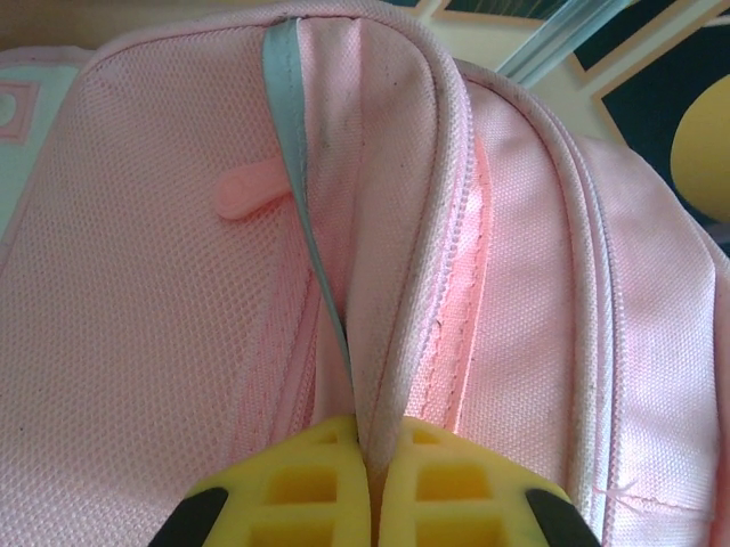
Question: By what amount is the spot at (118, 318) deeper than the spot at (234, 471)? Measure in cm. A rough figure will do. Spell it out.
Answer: Four centimetres

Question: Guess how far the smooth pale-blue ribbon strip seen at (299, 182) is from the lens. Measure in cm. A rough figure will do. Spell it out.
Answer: Eleven centimetres

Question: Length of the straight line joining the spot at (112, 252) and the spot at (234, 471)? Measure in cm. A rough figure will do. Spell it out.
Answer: Seven centimetres

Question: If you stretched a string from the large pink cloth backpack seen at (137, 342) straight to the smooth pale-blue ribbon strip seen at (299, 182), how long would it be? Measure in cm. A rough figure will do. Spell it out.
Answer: Six centimetres

